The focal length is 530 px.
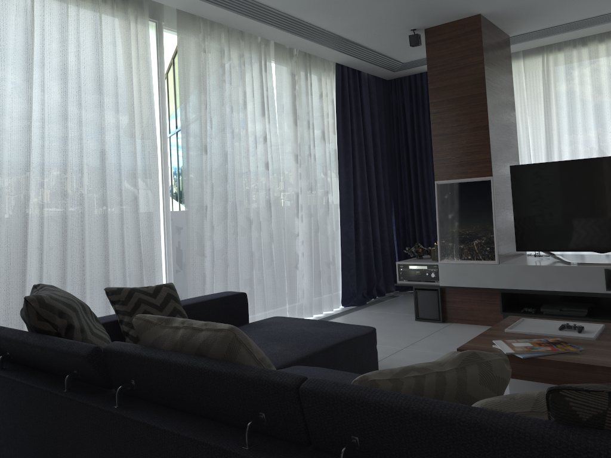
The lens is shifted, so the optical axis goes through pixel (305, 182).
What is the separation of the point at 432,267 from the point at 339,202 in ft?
4.17

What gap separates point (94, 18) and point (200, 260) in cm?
183

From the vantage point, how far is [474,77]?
14.3ft

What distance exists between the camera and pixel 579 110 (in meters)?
5.27

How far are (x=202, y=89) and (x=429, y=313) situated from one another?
8.72 feet

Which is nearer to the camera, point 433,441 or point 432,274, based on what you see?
point 433,441

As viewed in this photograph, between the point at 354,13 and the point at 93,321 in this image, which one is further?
the point at 354,13

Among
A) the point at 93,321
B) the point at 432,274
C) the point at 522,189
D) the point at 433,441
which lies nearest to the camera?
the point at 433,441

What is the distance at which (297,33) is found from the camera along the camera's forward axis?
4.59 metres

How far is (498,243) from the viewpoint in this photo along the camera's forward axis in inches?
167

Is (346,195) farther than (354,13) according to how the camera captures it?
Yes

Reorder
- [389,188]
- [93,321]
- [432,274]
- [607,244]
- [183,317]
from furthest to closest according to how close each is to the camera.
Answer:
[389,188] > [432,274] > [607,244] > [183,317] > [93,321]

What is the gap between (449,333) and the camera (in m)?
4.09

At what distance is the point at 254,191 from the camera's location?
4498 mm

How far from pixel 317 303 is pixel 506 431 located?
4190 mm

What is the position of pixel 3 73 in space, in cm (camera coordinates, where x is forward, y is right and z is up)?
(298, -171, 61)

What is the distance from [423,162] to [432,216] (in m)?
0.65

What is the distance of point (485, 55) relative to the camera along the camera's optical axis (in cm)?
436

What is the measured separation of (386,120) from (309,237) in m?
2.13

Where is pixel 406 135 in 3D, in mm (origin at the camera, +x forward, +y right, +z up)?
(6313, 1211, 562)

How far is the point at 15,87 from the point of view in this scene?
306 cm

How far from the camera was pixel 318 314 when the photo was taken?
5.05m

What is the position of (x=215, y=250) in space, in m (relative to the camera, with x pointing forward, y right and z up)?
(4.13, -0.70, -0.53)
